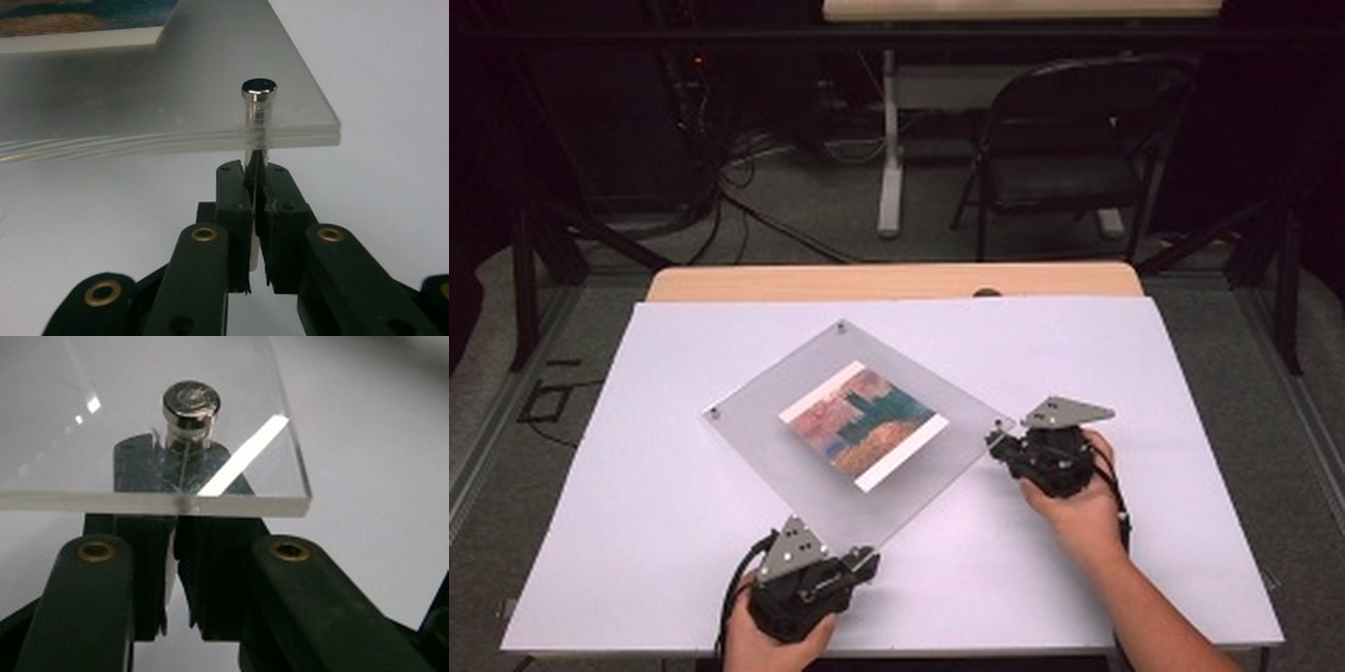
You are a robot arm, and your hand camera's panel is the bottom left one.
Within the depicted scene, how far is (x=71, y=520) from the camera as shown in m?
0.14

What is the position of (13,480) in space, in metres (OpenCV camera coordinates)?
(-0.058, -0.006, 0.119)

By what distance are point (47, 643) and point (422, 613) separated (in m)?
0.15

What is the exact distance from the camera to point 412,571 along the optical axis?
18.6 cm

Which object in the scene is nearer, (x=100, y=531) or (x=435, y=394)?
(x=100, y=531)

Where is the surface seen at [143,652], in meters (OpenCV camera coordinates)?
(-0.023, 0.041, 0.127)

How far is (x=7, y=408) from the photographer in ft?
0.42

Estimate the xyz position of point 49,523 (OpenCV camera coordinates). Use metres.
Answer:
(-0.054, 0.006, 0.135)

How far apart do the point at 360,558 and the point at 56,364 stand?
129mm

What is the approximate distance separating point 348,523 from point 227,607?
11.8 cm

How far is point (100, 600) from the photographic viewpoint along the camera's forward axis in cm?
5.9

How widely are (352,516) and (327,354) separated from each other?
11.1 centimetres

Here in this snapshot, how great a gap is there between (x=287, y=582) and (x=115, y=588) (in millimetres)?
24

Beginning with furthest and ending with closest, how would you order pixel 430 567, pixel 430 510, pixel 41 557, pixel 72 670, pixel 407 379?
pixel 407 379, pixel 430 510, pixel 430 567, pixel 41 557, pixel 72 670

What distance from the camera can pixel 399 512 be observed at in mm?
204

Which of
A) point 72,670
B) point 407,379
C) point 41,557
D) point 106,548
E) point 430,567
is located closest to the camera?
point 72,670

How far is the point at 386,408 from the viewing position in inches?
9.75

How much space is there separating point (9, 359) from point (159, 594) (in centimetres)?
10.7

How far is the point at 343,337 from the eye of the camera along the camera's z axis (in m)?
0.28

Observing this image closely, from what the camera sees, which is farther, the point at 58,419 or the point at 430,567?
the point at 430,567

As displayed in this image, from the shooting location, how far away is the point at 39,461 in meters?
0.12

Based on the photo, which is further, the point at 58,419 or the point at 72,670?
the point at 58,419

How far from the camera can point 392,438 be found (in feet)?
0.77
